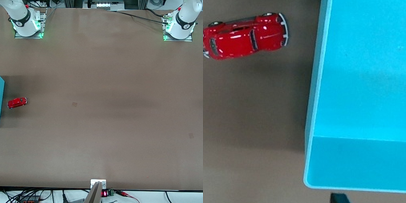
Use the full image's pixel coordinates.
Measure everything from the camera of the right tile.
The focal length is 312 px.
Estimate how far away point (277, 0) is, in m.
0.393
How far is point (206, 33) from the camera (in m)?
0.397
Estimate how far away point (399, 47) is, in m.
0.415
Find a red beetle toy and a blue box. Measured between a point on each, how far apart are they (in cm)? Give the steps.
Red beetle toy: pixel (242, 38), depth ≈ 38.0 cm
Blue box: pixel (388, 163), depth ≈ 43.3 cm
Difference across the image ≈ 26.1 cm
Depth difference = 43.3 − 38.0 = 5.3 cm
Straight-line distance = √(difference across the image² + depth difference²) = √(26.1² + 5.3²) = 26.6 cm
